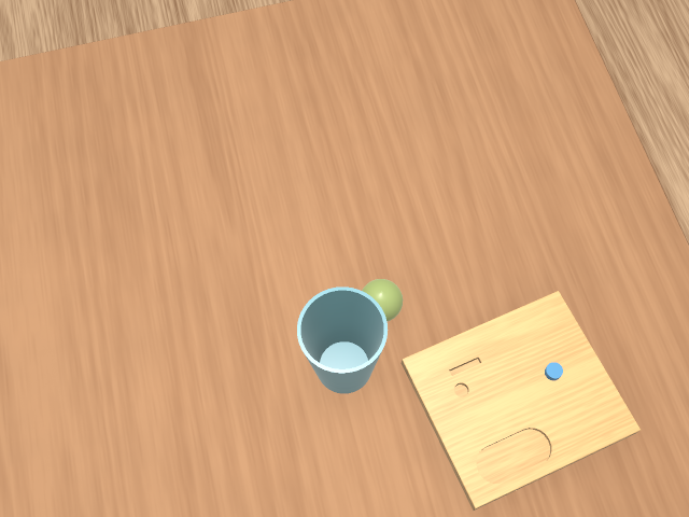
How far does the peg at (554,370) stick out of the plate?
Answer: ~0.7 centimetres
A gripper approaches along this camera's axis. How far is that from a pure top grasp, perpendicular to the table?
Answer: ~24°
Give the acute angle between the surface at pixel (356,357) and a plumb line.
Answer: ~90°
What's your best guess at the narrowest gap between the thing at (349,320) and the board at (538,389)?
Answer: ~2.5 centimetres
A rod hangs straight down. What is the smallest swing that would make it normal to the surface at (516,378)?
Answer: ~0°
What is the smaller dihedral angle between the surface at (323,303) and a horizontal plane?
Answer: ~84°
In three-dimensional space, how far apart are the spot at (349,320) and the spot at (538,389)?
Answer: ~17.7 centimetres
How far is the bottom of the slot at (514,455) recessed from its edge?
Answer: ~0.6 centimetres
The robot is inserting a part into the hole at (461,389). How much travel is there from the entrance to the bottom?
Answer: ~0.6 centimetres
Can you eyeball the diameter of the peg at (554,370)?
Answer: ~1.5 centimetres
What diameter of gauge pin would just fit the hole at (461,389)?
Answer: ~1.3 centimetres
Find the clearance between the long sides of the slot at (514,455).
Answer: ~3.2 centimetres
